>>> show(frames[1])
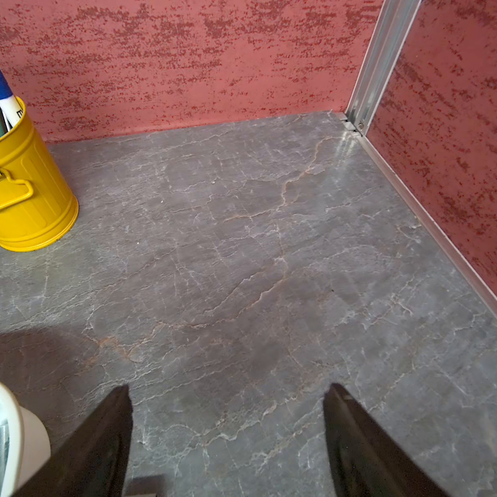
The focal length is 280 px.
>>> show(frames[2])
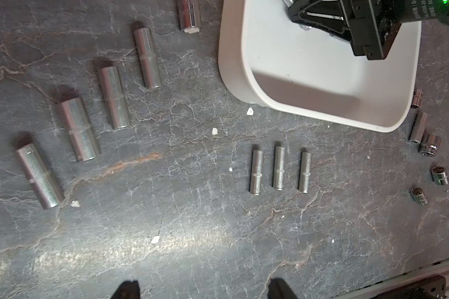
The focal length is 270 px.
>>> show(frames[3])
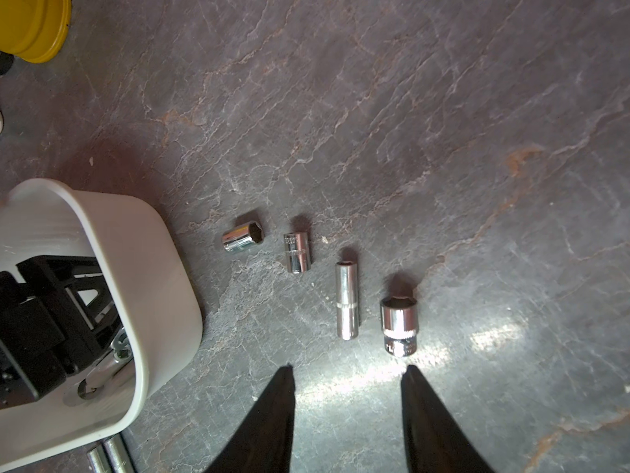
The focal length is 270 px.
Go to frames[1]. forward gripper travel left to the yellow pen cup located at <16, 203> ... 178mm
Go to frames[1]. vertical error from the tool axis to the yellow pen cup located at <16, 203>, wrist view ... 5mm up
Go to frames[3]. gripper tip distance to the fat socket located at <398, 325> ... 73mm
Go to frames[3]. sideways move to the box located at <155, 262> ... 140mm left
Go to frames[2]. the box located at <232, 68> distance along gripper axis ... 179mm
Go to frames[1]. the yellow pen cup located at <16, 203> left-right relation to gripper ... Left
